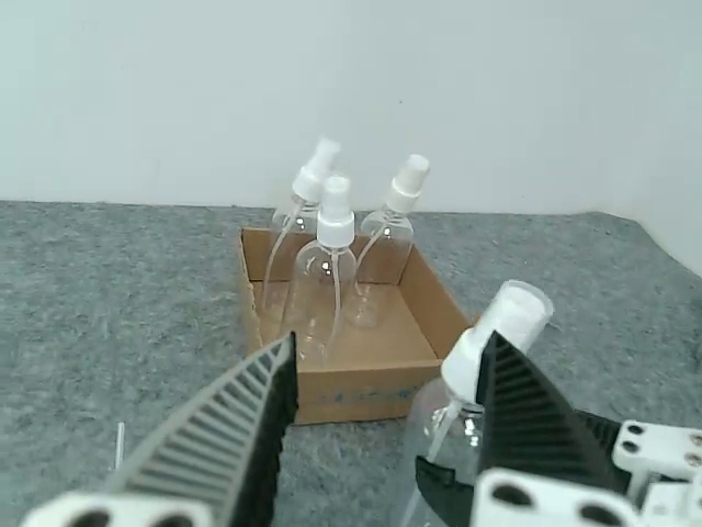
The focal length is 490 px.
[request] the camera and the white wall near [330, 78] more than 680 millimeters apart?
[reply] No
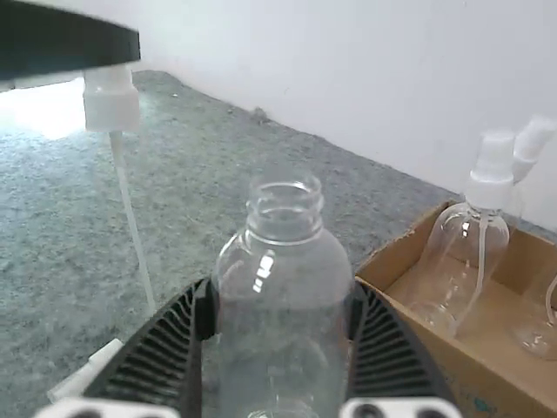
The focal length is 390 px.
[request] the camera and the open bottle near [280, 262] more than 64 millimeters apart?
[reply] Yes
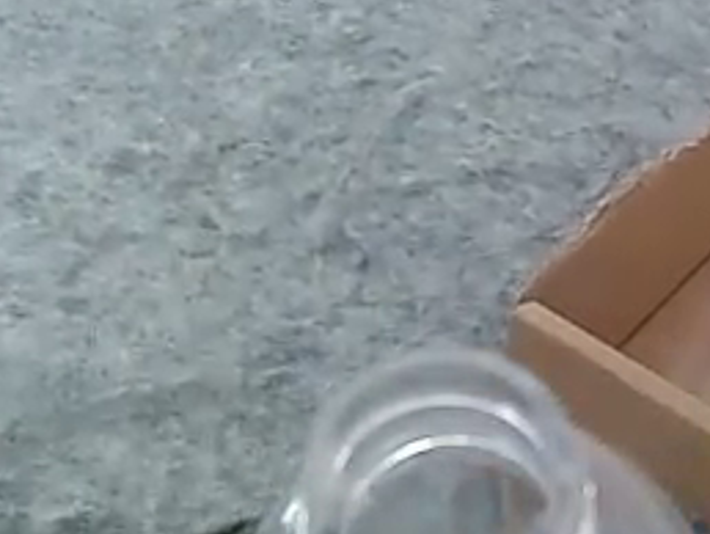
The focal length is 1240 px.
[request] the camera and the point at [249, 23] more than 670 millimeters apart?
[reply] No
